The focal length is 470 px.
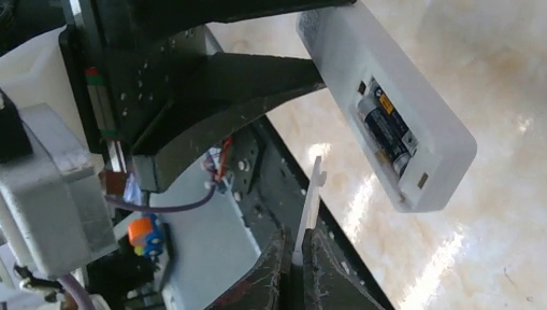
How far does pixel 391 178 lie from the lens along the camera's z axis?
0.588 feet

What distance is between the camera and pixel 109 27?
16.1cm

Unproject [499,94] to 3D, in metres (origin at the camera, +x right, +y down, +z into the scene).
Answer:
(0.114, -0.031, 0.227)

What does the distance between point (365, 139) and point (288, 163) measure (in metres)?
0.244

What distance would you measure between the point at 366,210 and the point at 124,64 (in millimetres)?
214

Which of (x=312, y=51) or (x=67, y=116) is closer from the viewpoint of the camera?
(x=67, y=116)

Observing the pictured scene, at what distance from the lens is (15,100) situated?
0.483 feet

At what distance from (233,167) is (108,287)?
271.4cm

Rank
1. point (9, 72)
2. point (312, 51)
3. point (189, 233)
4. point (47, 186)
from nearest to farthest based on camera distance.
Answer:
1. point (47, 186)
2. point (9, 72)
3. point (312, 51)
4. point (189, 233)

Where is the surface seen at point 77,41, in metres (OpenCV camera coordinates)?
(-0.068, -0.039, 0.169)

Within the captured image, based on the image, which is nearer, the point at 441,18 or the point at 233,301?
the point at 233,301

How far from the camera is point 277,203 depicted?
460mm

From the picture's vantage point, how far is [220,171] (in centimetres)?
56.8

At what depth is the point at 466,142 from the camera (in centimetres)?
15.7

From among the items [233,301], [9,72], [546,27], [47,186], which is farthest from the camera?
[546,27]

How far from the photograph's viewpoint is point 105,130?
0.185m

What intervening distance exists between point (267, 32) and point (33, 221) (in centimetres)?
35.9

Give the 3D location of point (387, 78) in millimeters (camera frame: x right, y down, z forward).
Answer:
(45, -30, 181)

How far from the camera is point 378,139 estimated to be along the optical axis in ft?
0.616

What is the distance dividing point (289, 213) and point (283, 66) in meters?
0.216

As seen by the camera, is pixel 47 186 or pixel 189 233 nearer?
pixel 47 186

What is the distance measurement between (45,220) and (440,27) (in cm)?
22.1

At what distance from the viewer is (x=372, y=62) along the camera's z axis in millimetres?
191
